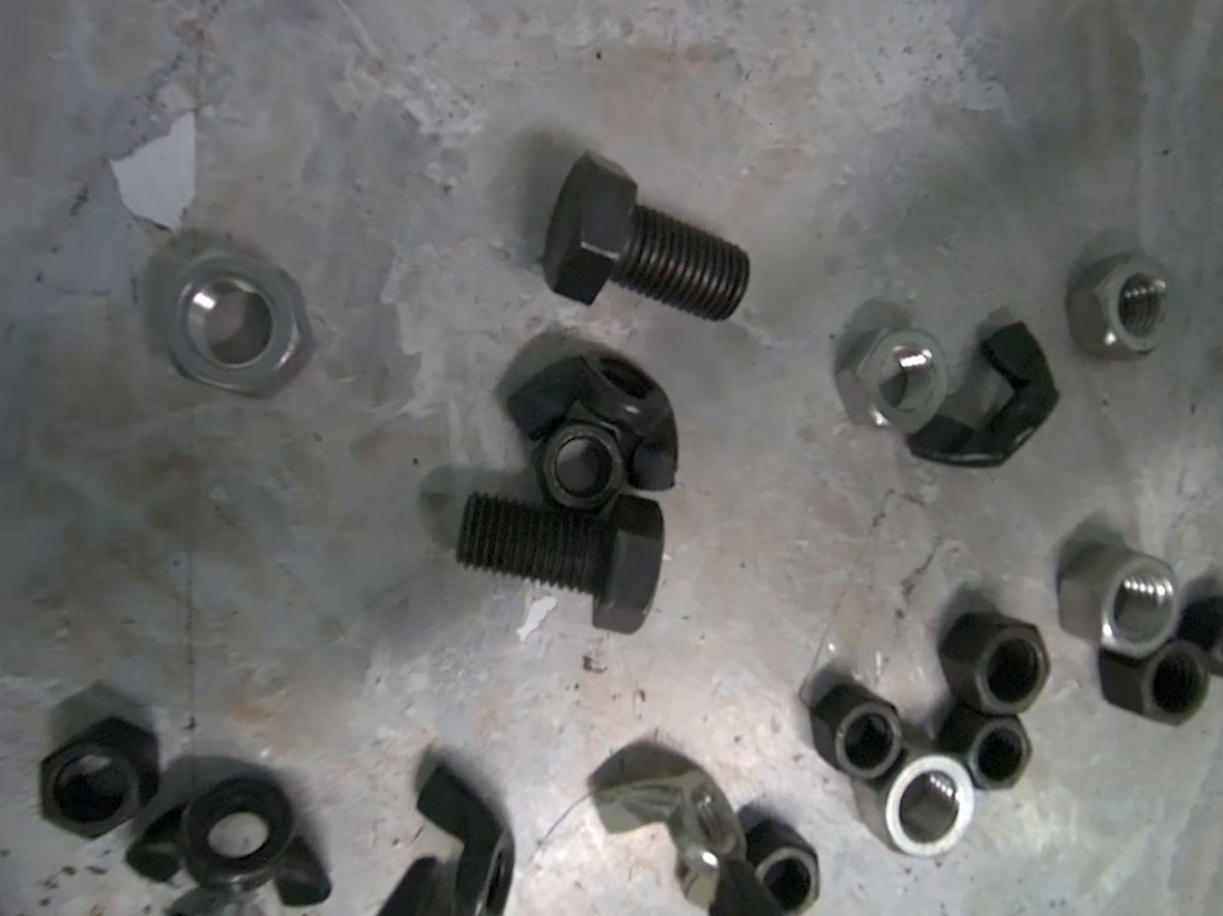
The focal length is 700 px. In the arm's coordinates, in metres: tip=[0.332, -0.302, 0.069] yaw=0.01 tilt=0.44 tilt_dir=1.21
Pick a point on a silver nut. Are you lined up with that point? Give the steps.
Silver nut: at (1120, 290)
Going straight down, the gripper lands at: (523, 715)
Offset right in the picture ≈ 0.146 m
Offset up in the picture ≈ 0.092 m
Picture right, in the arm's axes = (cos(yaw), sin(yaw)) = (cos(0.01), sin(0.01)) = (1.000, 0.010)
Picture up, in the arm's axes = (-sin(yaw), cos(yaw)) = (-0.010, 1.000)
Move = offset right * picture right + offset up * picture up = 0.146 * (1.000, 0.010) + 0.092 * (-0.010, 1.000) = (0.145, 0.093) m
Target = tip + move = (0.332, -0.302) + (0.145, 0.093) = (0.477, -0.209) m
Length of the move = sqrt(0.145^2 + 0.093^2) = 0.172 m
Lined up (within 0.02 m)? 0.172 >= 0.02, so no
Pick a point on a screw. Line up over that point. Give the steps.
Screw: at (609, 238)
Going straight down, the gripper lands at: (523, 715)
Offset right in the picture ≈ 0.014 m
Offset up in the picture ≈ 0.092 m
Picture right, in the arm's axes = (cos(yaw), sin(yaw)) = (cos(0.01), sin(0.01)) = (1.000, 0.010)
Picture up, in the arm's axes = (-sin(yaw), cos(yaw)) = (-0.010, 1.000)
Move = offset right * picture right + offset up * picture up = 0.014 * (1.000, 0.010) + 0.092 * (-0.010, 1.000) = (0.013, 0.092) m
Target = tip + move = (0.332, -0.302) + (0.013, 0.092) = (0.345, -0.210) m
Length of the move = sqrt(0.013^2 + 0.092^2) = 0.093 m
Already lined up (within 0.02 m)? 0.093 >= 0.02, so no
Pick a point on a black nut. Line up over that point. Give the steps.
Black nut: at (98, 777)
Going straight down, the gripper lands at: (523, 715)
Offset right in the picture ≈ -0.086 m
Offset up in the picture ≈ -0.006 m
Picture right, in the arm's axes = (cos(yaw), sin(yaw)) = (cos(0.01), sin(0.01)) = (1.000, 0.010)
Picture up, in the arm's axes = (-sin(yaw), cos(yaw)) = (-0.010, 1.000)
Move = offset right * picture right + offset up * picture up = -0.086 * (1.000, 0.010) + (-0.006) * (-0.010, 1.000) = (-0.086, -0.007) m
Target = tip + move = (0.332, -0.302) + (-0.086, -0.007) = (0.246, -0.309) m
Length of the move = sqrt((-0.086)^2 + (-0.007)^2) = 0.086 m
Already lined up (within 0.02 m)? 0.086 >= 0.02, so no
